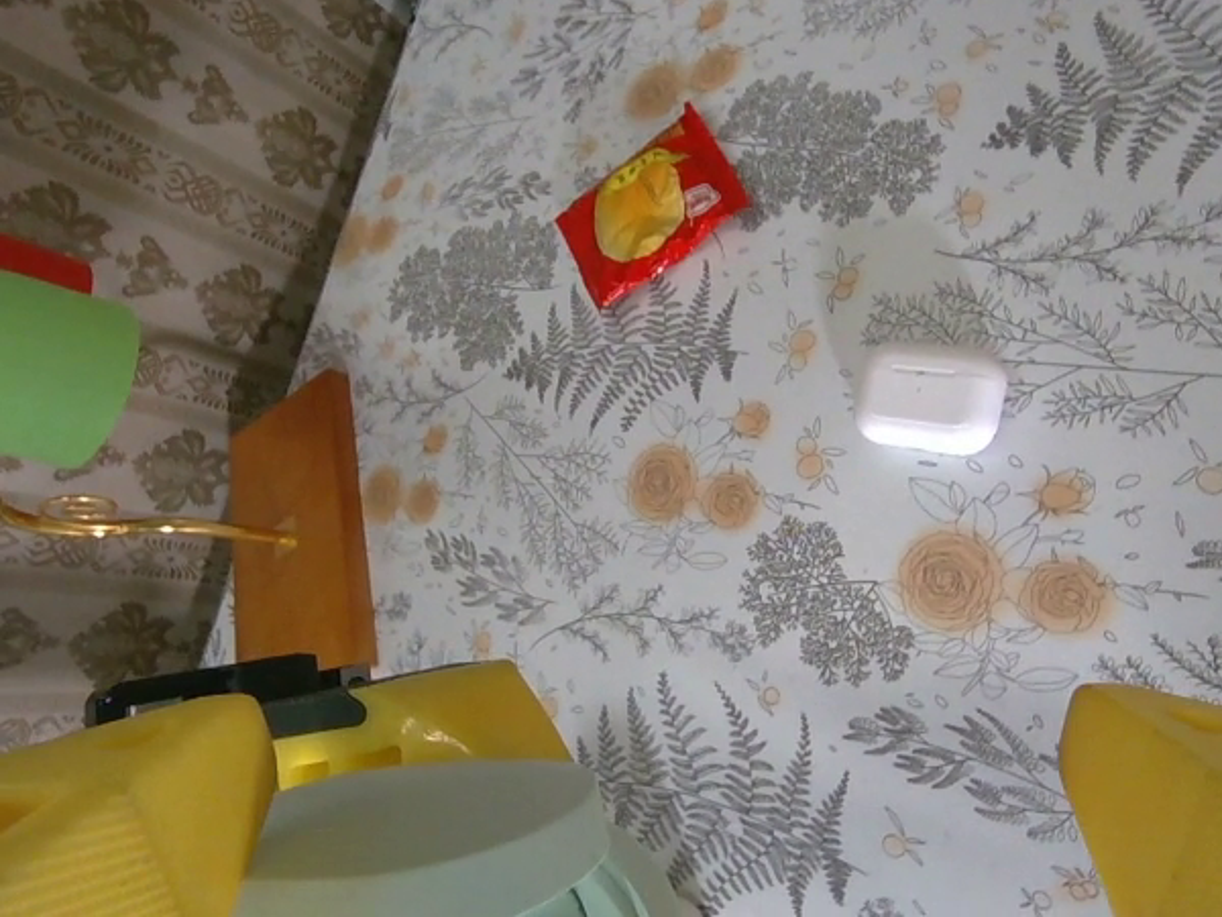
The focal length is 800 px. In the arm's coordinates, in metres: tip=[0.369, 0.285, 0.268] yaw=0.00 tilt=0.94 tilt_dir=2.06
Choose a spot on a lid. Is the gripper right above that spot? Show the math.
Lid: at (428, 836)
Where the gripper would land: (1031, 717)
Error right in the image ≈ -0.024 m
Error up in the image ≈ -0.011 m
Image right, in the arm's axes = (cos(yaw), sin(yaw)) = (cos(0.00), sin(0.00)) = (1.000, 0.000)
Image up, in the arm's axes = (-sin(yaw), cos(yaw)) = (0.000, 1.000)
Move = error right * image right + error up * image up = -0.024 * (1.000, 0.000) + (-0.011) * (0.000, 1.000) = (-0.024, -0.011) m
Target = tip + move = (0.369, 0.285) + (-0.024, -0.011) = (0.345, 0.274) m
Distance to move = sqrt((-0.024)^2 + (-0.011)^2) = 0.026 m
Lined up (within 0.02 m)? 0.026 >= 0.02, so no
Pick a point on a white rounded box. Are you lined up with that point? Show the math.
White rounded box: at (929, 400)
Where the gripper would land: (1031, 717)
Error right in the image ≈ -0.015 m
Error up in the image ≈ 0.120 m
Image right, in the arm's axes = (cos(yaw), sin(yaw)) = (cos(0.00), sin(0.00)) = (1.000, 0.000)
Image up, in the arm's axes = (-sin(yaw), cos(yaw)) = (0.000, 1.000)
Move = error right * image right + error up * image up = -0.015 * (1.000, 0.000) + 0.120 * (0.000, 1.000) = (-0.015, 0.120) m
Target = tip + move = (0.369, 0.285) + (-0.015, 0.120) = (0.354, 0.405) m
Distance to move = sqrt((-0.015)^2 + 0.120^2) = 0.121 m
Lined up (within 0.02 m)? 0.121 >= 0.02, so no
